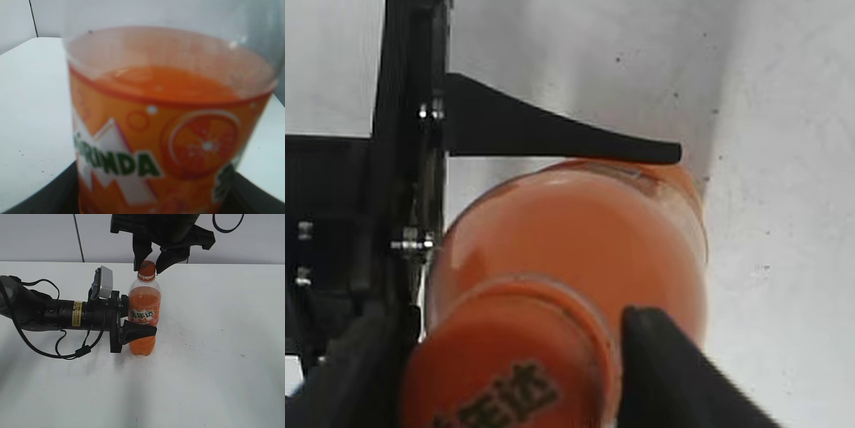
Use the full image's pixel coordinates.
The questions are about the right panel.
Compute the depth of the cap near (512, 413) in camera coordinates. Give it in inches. 4.4
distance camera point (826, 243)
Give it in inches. 13.3
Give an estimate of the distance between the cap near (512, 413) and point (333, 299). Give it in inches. 4.5
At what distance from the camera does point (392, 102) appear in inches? 8.9
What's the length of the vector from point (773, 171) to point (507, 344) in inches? 9.8
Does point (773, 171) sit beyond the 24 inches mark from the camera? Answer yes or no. No.
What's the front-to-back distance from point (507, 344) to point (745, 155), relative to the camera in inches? 9.0
